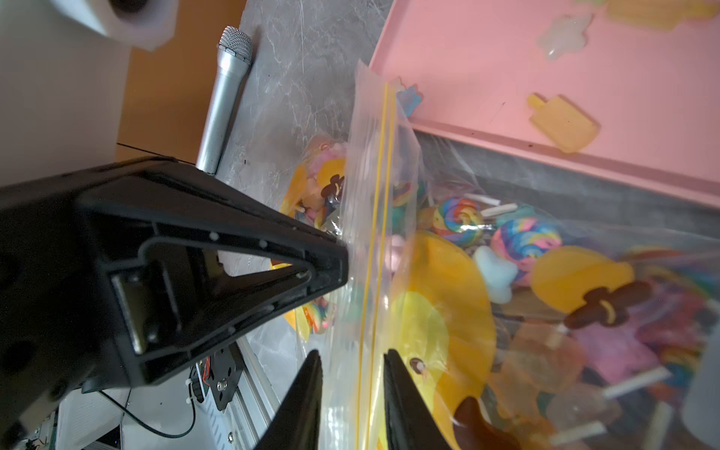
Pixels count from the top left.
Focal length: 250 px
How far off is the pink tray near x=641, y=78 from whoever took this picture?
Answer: 11.0 centimeters
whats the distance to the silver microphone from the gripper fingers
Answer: 43.1 centimeters
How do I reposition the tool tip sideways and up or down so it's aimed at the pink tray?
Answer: right by 12.6 centimeters, then up by 9.0 centimeters
